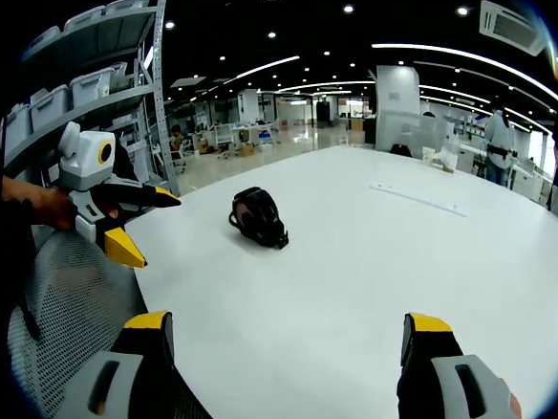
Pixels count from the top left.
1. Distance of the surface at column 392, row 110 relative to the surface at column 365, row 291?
about 1.249 metres
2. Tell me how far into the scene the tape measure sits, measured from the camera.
about 0.313 metres
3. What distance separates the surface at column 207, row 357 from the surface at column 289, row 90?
about 5.917 metres
